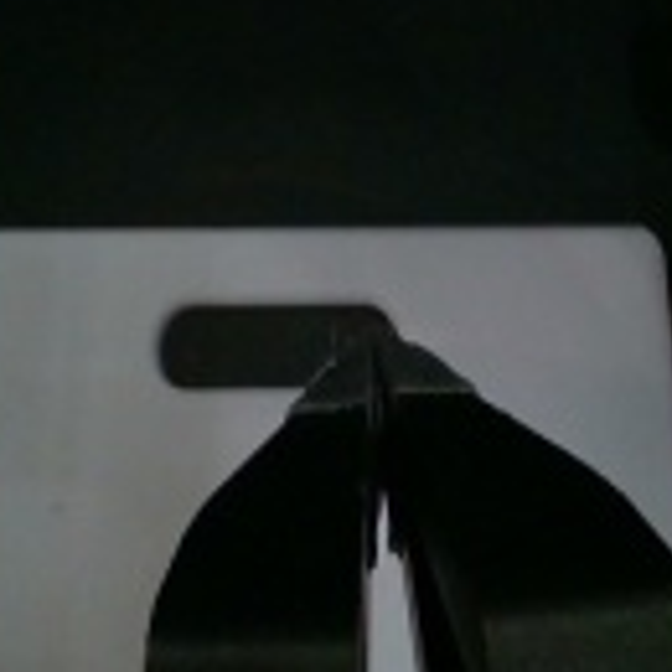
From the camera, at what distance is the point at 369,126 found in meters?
0.308

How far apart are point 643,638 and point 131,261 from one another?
0.813ft

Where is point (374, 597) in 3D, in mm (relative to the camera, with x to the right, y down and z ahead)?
(13, 64, 268)

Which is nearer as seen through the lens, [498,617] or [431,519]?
[498,617]

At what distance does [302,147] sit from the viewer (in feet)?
1.004

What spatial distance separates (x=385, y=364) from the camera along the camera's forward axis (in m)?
0.127

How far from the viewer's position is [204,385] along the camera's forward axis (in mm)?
285

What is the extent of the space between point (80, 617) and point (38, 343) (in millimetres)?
73

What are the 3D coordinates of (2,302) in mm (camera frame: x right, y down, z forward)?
(-120, -9, 291)

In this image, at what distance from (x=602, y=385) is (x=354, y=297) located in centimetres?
9.0

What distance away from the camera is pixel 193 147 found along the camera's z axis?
306mm

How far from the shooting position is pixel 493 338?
28.9 centimetres

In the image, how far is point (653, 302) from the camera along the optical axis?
0.292 m

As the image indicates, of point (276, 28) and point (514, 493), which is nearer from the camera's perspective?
point (514, 493)

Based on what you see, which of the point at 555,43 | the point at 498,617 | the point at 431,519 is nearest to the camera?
the point at 498,617

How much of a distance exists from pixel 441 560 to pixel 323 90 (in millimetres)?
237

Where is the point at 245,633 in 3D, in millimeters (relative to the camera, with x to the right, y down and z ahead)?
(-8, 20, 74)

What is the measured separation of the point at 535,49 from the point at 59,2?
0.621 ft

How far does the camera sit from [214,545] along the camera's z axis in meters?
0.084

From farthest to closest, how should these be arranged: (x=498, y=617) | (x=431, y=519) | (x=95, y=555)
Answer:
1. (x=95, y=555)
2. (x=431, y=519)
3. (x=498, y=617)

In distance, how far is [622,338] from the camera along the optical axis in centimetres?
28.9

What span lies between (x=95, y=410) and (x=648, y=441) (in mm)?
191
